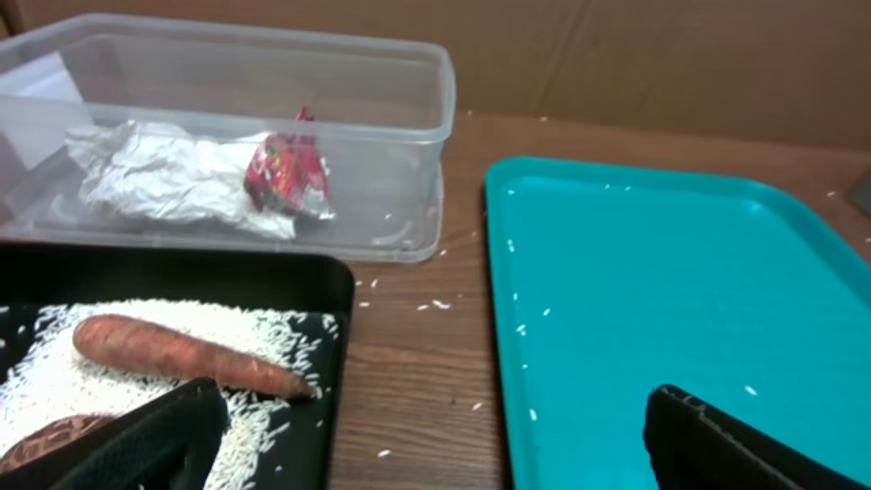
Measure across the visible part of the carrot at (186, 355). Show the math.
True size ≈ 11.6 cm
Endpoints: (74, 333), (300, 378)
Apparent size = sqrt((300 - 74)^2 + (378 - 333)^2) = 230 px
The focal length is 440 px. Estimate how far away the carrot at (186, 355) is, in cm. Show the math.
Distance = focal length * true size / apparent size = 440 * 11.6 / 230 = 22.2 cm
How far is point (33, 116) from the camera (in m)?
0.253
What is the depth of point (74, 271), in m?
0.255
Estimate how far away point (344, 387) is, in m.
0.243
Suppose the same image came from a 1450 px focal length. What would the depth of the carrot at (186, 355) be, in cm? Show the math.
Distance = focal length * true size / apparent size = 1450 * 11.6 / 230 = 73.1 cm
